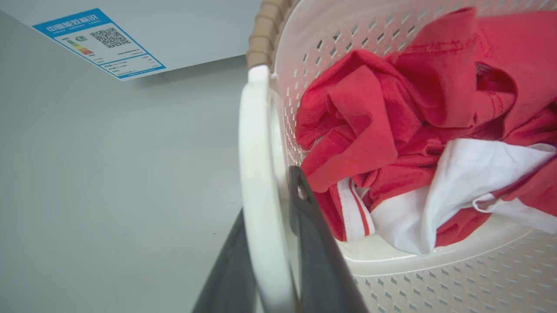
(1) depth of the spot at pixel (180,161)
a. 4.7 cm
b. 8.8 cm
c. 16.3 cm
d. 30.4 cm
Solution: d
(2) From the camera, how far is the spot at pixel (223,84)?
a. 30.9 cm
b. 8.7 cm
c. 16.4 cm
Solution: a
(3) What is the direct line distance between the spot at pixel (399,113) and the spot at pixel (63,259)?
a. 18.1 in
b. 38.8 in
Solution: a
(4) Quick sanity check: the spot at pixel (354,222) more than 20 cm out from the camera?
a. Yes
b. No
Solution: b
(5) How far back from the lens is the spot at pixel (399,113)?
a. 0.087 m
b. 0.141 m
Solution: b
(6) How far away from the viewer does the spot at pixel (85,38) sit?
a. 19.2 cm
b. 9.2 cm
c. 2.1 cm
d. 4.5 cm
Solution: a
